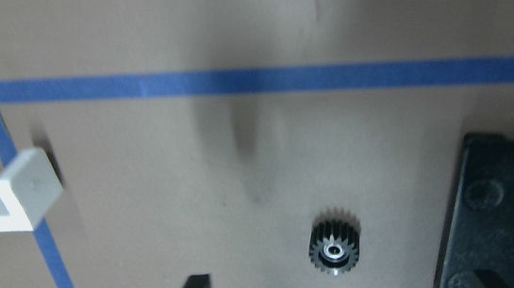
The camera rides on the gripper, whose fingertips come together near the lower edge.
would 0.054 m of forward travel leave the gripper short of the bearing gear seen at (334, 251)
Nope
